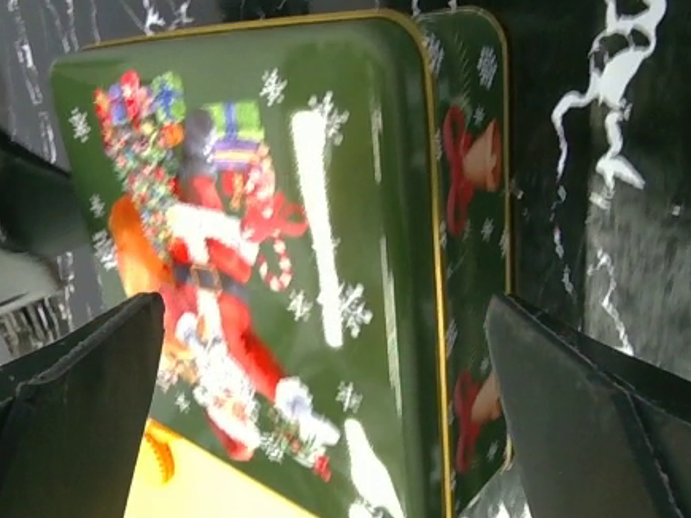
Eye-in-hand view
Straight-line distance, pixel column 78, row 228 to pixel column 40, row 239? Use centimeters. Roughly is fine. 2 cm
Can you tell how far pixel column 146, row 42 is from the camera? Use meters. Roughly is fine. 0.21 m
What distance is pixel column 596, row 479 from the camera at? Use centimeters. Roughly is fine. 9 cm
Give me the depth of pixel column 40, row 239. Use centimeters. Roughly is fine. 30 cm
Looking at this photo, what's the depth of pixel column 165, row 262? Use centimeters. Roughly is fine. 23 cm
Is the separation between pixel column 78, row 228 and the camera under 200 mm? No
